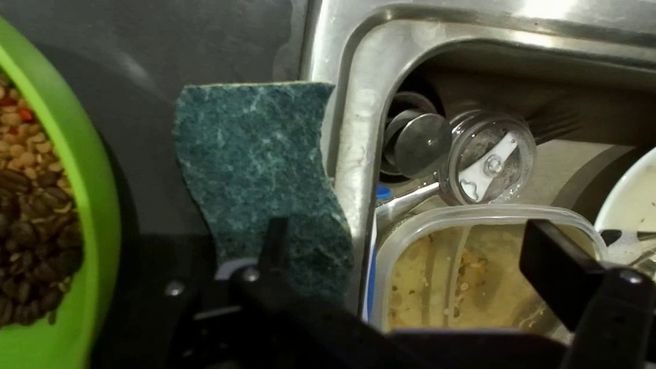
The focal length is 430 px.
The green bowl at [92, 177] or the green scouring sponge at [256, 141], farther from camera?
The green scouring sponge
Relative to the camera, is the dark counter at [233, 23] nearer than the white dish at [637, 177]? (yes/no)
Yes
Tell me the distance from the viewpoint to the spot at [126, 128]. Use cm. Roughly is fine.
Approx. 20 cm
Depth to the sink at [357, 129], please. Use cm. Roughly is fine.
Approx. 22 cm
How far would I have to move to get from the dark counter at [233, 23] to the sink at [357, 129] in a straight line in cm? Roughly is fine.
Approx. 8 cm
